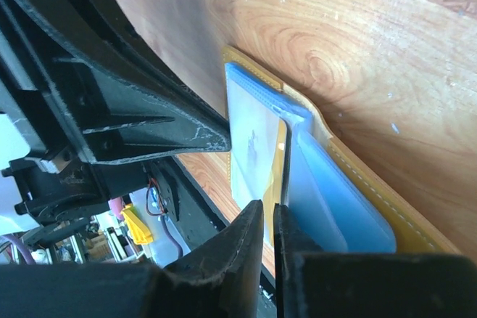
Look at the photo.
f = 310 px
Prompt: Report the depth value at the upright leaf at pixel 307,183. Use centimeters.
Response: Around 12.6 cm

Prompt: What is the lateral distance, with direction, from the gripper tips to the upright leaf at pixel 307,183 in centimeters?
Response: Right by 1.7 cm

